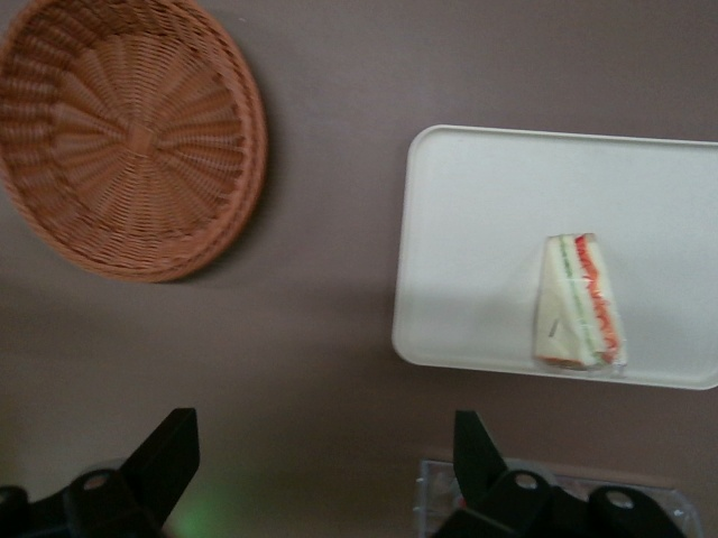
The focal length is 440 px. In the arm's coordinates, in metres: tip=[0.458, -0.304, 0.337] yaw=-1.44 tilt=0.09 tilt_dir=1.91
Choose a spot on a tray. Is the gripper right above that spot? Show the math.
Tray: pixel (489, 191)
Spot straight below the gripper: (375, 266)
Gap right in the picture ≈ 0.123 m
Gap up in the picture ≈ 0.083 m
Picture right, in the arm's axes = (cos(yaw), sin(yaw)) = (cos(-1.44), sin(-1.44)) = (0.130, -0.991)
Picture up, in the arm's axes = (-sin(yaw), cos(yaw)) = (0.991, 0.130)
Move = gap right * picture right + gap up * picture up = 0.123 * (0.130, -0.991) + 0.083 * (0.991, 0.130) = (0.098, -0.111) m
New position = tip + move = (0.458, -0.304) + (0.098, -0.111) = (0.556, -0.415) m
Length of the move = sqrt(0.098^2 + (-0.111)^2) = 0.148 m
Lined up (within 0.02 m)? 0.148 >= 0.02, so no
